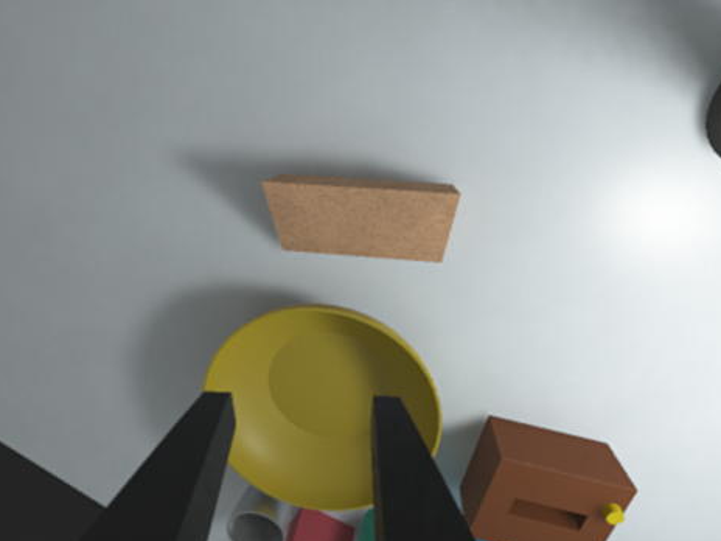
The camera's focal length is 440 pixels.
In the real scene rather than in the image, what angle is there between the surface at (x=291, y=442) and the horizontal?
33°
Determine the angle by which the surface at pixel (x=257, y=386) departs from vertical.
59°
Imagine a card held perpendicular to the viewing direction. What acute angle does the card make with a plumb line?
72°
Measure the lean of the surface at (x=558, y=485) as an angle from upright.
90°
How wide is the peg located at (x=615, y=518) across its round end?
1.6 cm
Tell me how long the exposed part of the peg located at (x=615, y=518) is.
1.0 cm
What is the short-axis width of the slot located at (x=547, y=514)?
2.2 cm
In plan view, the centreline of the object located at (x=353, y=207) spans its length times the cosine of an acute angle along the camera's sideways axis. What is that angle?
3°
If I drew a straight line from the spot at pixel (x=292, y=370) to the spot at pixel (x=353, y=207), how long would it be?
20.8 cm
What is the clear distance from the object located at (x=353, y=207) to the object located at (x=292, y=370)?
5.3 cm
